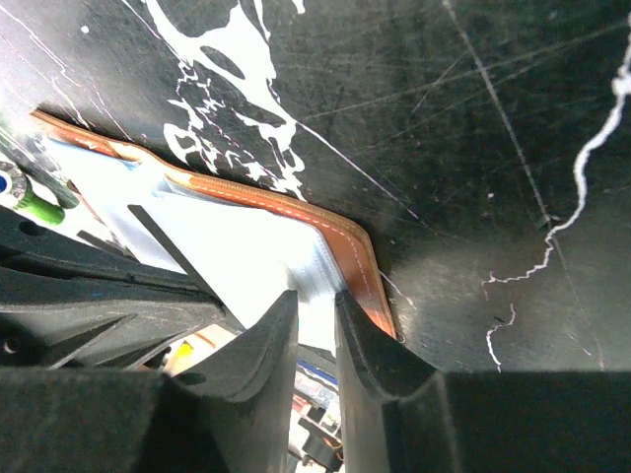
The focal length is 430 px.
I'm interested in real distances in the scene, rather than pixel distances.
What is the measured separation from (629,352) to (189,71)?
10.9cm

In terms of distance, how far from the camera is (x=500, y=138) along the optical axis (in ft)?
0.20

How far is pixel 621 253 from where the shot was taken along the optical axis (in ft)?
0.21

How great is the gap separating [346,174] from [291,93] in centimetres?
2.1

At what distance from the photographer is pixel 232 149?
109mm

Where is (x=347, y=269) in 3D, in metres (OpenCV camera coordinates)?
(0.009, 0.009, 0.123)

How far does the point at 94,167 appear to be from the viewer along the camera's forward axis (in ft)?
0.54

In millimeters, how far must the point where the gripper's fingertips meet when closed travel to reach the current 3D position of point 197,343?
876

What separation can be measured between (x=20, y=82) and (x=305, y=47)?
0.14 m

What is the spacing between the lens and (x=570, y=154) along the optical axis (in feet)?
0.18

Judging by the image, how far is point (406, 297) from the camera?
0.13m

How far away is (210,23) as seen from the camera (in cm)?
7.4

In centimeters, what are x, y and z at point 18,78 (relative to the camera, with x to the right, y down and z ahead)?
(-10.8, -5.7, 15.5)

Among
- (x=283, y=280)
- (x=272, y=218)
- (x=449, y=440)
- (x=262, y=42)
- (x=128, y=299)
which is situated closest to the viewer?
(x=449, y=440)

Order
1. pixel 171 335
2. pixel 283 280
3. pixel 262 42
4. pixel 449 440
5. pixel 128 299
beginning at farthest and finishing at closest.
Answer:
pixel 171 335
pixel 128 299
pixel 283 280
pixel 262 42
pixel 449 440

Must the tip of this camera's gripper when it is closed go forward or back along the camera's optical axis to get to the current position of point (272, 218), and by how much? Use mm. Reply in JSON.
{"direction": "back", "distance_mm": 32}

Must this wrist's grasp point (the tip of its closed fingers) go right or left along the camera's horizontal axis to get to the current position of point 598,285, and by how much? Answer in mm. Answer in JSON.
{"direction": "right", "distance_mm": 50}

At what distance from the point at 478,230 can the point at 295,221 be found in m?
0.05

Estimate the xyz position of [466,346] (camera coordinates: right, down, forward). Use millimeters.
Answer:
(48, 35, 134)

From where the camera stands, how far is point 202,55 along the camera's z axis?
8.3 cm

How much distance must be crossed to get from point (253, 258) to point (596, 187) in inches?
4.10

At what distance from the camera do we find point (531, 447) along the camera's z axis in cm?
3.0

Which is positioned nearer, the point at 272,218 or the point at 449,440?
the point at 449,440

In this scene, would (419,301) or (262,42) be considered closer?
(262,42)

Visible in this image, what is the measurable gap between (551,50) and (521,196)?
2.6cm

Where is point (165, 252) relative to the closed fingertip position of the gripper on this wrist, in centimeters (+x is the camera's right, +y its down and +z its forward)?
(-6.6, -1.4, 3.8)

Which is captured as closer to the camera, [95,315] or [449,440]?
[449,440]
